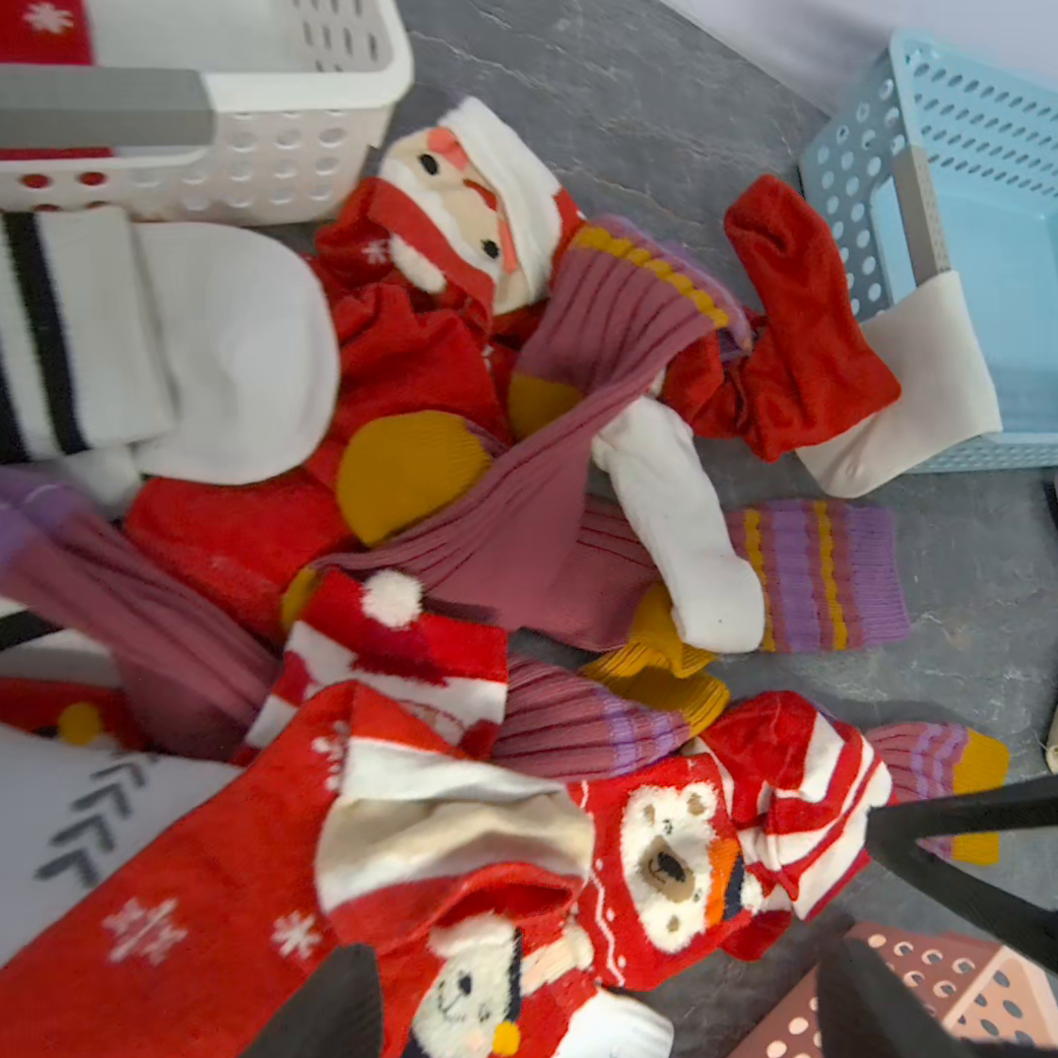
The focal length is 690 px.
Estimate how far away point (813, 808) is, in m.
0.298
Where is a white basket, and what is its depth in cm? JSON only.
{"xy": [248, 144], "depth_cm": 21.5}
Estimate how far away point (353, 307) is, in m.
0.237
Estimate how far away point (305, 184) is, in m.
0.251
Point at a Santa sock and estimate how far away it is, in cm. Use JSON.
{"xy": [364, 636], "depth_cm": 23.5}
